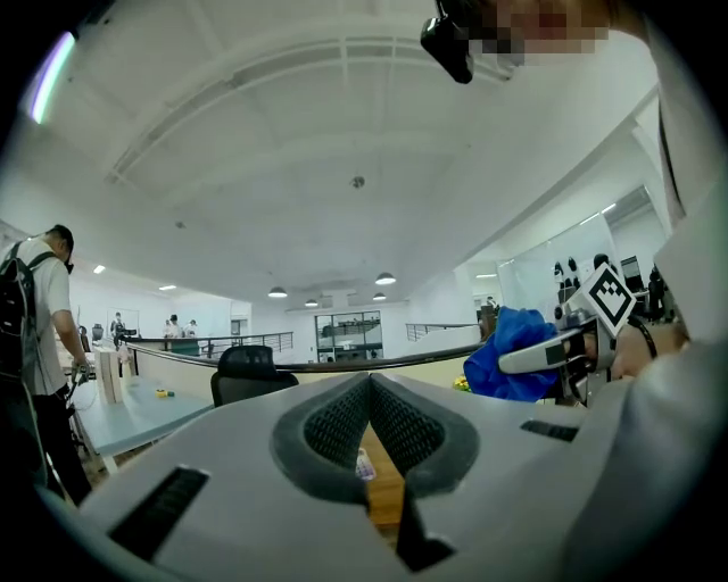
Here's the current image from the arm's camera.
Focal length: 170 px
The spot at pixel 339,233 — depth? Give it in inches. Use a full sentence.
Measured from the camera, the spot at pixel 339,233 is 152.3 in away.

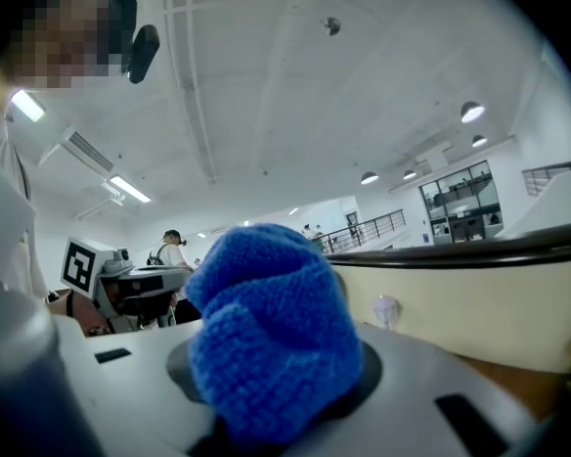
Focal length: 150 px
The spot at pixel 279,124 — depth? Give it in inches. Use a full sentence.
Measured from the camera, the spot at pixel 279,124 is 106.9 in away.

